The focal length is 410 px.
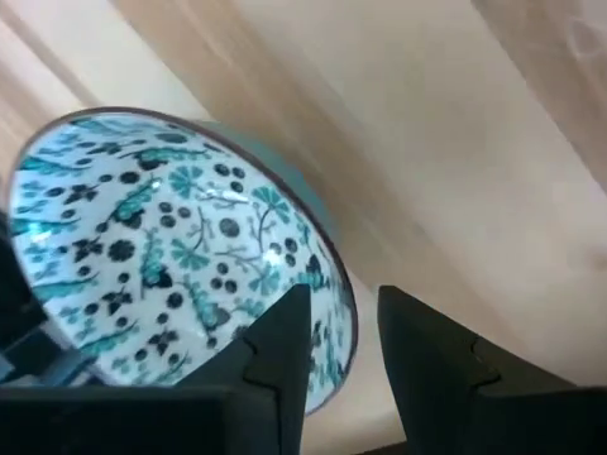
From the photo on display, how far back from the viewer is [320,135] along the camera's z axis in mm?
152

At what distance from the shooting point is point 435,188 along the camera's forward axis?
0.148m

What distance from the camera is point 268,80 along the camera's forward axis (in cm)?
14.9

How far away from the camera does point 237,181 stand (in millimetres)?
165

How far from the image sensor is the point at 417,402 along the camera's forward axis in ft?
0.256

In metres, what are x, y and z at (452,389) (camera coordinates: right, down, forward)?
(0.023, 0.025, 0.064)

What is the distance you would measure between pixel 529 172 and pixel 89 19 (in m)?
0.172

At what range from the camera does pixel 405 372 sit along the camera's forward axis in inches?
3.33

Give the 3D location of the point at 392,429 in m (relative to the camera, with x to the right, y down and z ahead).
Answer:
(0.047, 0.107, 0.216)

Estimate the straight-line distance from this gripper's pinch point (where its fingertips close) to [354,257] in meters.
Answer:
0.065

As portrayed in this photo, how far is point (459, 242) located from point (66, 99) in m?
0.178

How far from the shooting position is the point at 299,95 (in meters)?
0.148

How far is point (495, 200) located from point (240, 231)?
0.100m

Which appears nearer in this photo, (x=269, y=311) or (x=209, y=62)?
(x=269, y=311)

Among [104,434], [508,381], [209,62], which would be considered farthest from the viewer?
[209,62]

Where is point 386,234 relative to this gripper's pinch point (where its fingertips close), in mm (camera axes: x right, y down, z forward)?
(22, -17, 54)

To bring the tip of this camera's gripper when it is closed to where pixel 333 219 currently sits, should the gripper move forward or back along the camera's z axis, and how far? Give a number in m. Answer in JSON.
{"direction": "forward", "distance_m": 0.059}

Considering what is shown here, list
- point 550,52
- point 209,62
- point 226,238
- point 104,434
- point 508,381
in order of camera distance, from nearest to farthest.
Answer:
point 104,434
point 508,381
point 550,52
point 209,62
point 226,238

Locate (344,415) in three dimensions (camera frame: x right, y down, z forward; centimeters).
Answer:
(2.3, 10.3, 22.4)

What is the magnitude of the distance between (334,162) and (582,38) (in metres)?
0.083

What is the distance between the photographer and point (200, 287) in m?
0.181

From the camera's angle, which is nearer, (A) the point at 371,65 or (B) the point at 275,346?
(B) the point at 275,346

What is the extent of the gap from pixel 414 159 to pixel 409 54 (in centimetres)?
3.5

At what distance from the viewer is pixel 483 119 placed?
0.431ft

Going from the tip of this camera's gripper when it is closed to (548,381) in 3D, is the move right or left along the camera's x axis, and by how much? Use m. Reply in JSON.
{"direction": "right", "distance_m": 0.024}

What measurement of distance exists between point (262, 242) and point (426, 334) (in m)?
0.108
